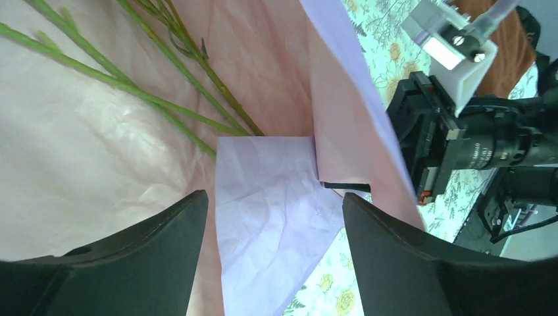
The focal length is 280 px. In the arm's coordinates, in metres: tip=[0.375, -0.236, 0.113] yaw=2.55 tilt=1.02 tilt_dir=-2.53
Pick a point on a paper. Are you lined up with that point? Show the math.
Paper: at (279, 214)
Spot straight below the gripper: (217, 188)
Gap right in the image ≈ 0.059 m
Gap up in the image ≈ -0.025 m
Image right, in the arm's axes = (cos(yaw), sin(yaw)) = (cos(2.55), sin(2.55)) = (-0.830, 0.558)
Image up, in the arm's axes = (-sin(yaw), cos(yaw)) = (-0.558, -0.830)
Move = gap right × image right + gap up × image up = 0.059 × (-0.830, 0.558) + (-0.025) × (-0.558, -0.830) = (-0.035, 0.054) m
Target = tip + move = (0.375, -0.236) + (-0.035, 0.054) = (0.340, -0.182) m
Distance to move = √((-0.035)² + 0.054²) = 0.064 m
Lined up (within 0.02 m)? 0.064 ≥ 0.02, so no
